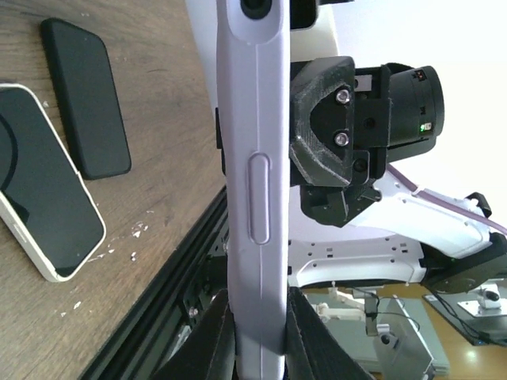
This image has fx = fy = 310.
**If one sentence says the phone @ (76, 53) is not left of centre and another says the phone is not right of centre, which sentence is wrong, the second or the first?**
The first.

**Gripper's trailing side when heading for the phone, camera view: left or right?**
Right.

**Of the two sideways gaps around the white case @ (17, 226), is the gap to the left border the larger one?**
No.

